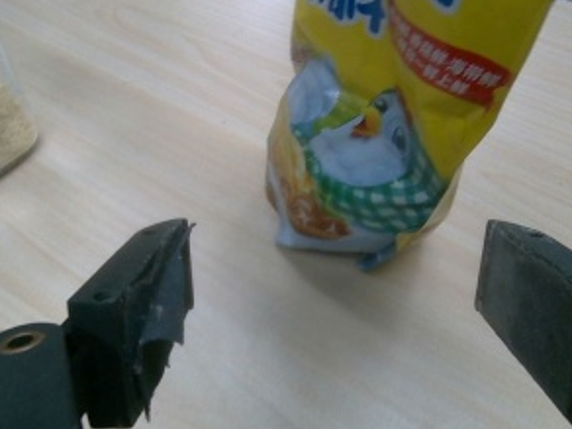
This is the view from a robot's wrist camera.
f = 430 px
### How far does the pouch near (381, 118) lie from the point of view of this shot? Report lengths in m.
0.144

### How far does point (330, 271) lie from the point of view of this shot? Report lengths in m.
0.193

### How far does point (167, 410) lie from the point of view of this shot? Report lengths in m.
0.152

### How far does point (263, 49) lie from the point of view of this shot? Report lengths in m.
0.310

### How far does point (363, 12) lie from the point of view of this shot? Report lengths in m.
0.124

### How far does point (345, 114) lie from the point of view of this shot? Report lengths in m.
0.151

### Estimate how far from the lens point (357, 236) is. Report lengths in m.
0.163

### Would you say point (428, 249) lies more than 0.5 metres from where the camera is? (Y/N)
N.

